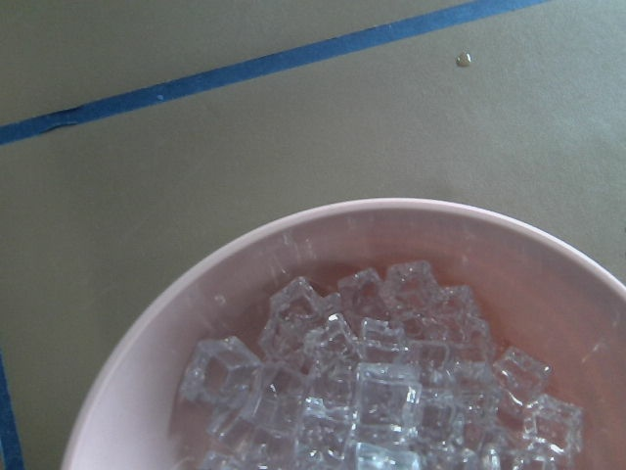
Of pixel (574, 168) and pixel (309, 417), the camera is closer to pixel (309, 417).
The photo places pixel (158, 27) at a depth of 245 mm.
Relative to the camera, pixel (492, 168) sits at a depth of 240 mm.
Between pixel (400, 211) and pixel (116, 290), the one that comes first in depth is pixel (400, 211).
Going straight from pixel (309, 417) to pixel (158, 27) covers 213 mm.
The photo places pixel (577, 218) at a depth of 238 mm.
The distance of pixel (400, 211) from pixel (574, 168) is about 153 mm.
